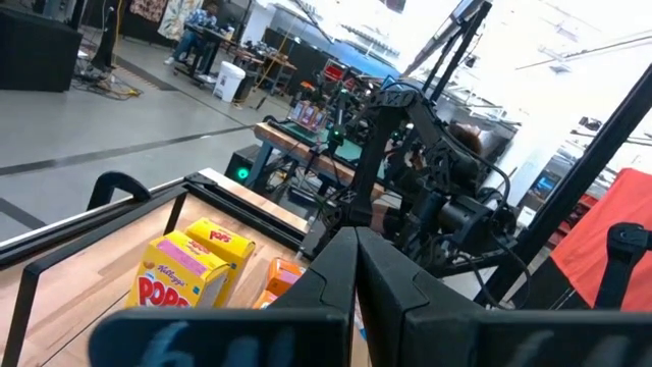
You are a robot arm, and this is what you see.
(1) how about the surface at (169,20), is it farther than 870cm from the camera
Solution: no
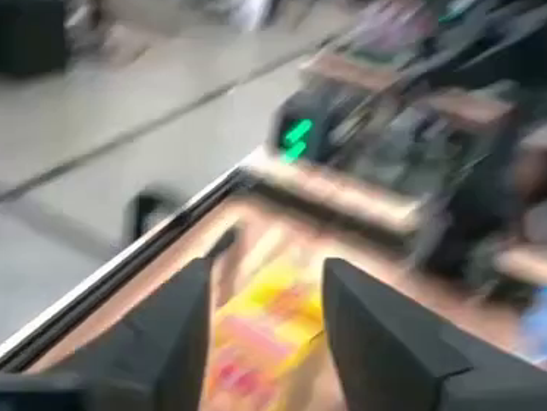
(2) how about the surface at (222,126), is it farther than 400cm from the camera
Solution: no
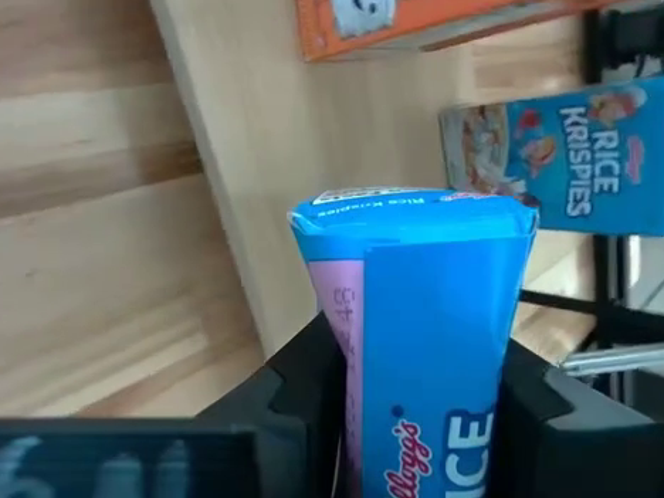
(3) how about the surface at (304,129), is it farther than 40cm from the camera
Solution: no
